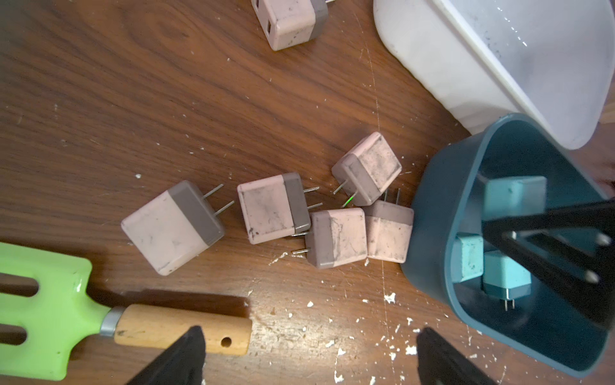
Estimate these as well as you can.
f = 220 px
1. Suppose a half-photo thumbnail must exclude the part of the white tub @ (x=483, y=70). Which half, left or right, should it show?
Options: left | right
left
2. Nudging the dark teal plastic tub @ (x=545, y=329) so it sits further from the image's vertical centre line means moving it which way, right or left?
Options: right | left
right
